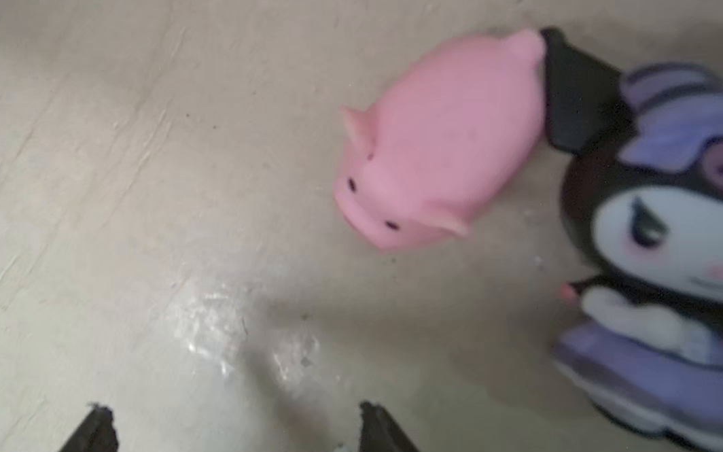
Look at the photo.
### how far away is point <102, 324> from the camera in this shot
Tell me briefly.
Roughly 133 millimetres.

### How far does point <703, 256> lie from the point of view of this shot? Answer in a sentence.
The camera is 86 millimetres from point <703, 256>.

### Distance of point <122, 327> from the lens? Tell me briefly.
Around 132 millimetres.

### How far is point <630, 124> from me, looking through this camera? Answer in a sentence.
The camera is 89 millimetres from point <630, 124>.

